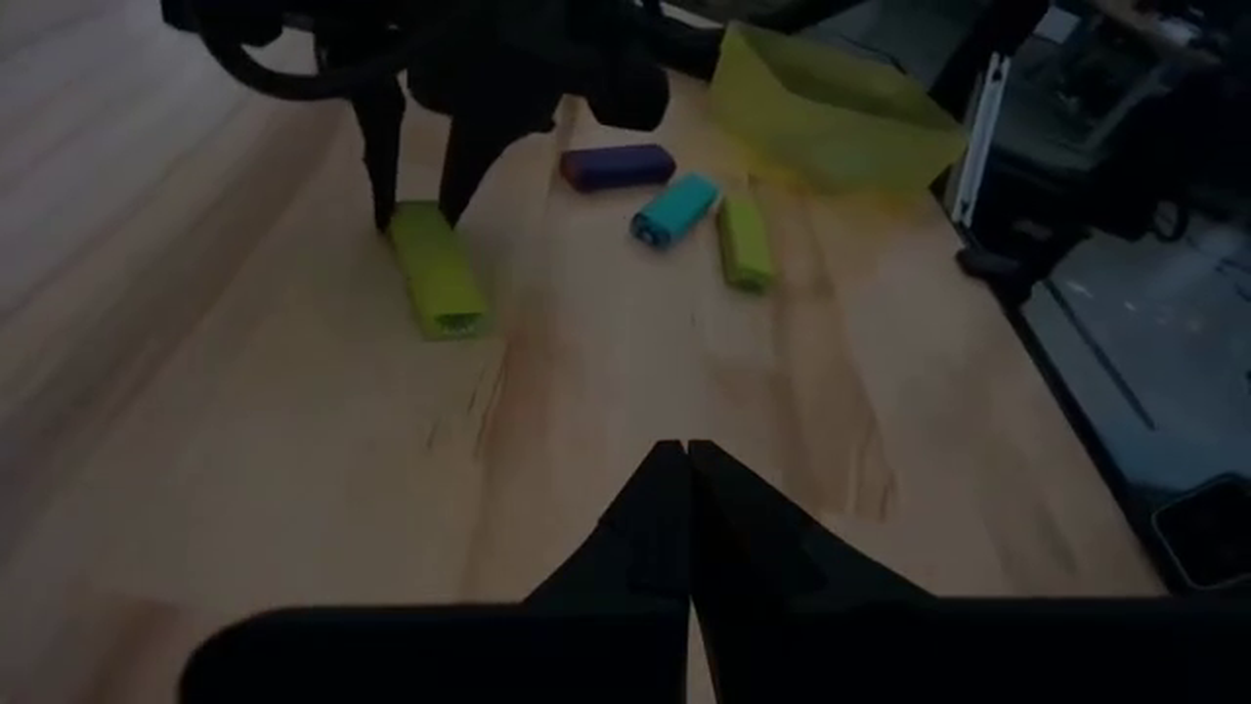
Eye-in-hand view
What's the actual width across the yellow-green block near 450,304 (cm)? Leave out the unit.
2.6
